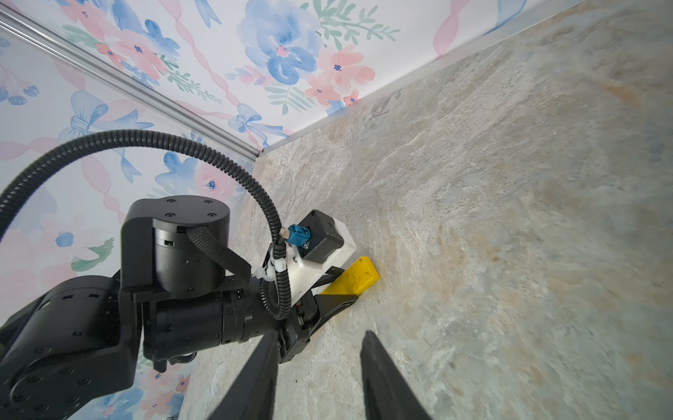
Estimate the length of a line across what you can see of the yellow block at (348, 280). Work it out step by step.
Actual size ≈ 3.2 cm
Edges: (342, 273), (360, 293)
Size in the image = √((360 - 342)² + (293 - 273)²) = 27 px
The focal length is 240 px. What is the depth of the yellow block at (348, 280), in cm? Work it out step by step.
Depth = focal length · actual size / size in the image = 240 · 3.2 / 27 = 28.4 cm
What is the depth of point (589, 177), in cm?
17.8
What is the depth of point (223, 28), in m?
0.401
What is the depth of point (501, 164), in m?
0.225
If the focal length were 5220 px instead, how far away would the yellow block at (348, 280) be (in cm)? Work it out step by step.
Depth = focal length · actual size / size in the image = 5220 · 3.2 / 27 = 618.7 cm
